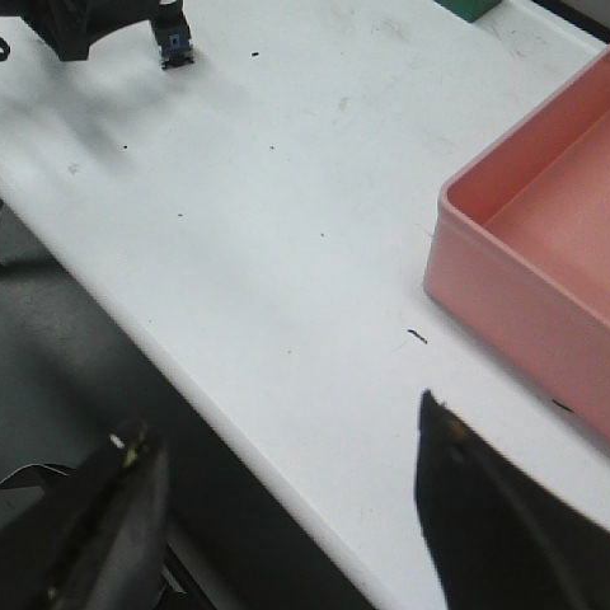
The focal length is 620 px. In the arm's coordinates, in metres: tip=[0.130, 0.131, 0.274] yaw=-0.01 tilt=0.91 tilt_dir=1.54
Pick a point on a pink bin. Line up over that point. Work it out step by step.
Pink bin: at (557, 257)
Spot straight below the gripper: (281, 603)
Gap right in the picture ≈ 0.199 m
Gap up in the picture ≈ 0.217 m
Picture right, in the arm's axes = (cos(yaw), sin(yaw)) = (cos(-0.01), sin(-0.01)) = (1.000, -0.010)
Picture up, in the arm's axes = (-sin(yaw), cos(yaw)) = (0.010, 1.000)
Move = gap right · picture right + gap up · picture up = 0.199 · (1.000, -0.010) + 0.217 · (0.010, 1.000) = (0.201, 0.215) m
New position = tip + move = (0.130, 0.131) + (0.201, 0.215) = (0.331, 0.346) m
Length of the move = √(0.201² + 0.215²) = 0.294 m
Lined up to begin with (within 0.02 m)? 0.294 ≥ 0.02, so no
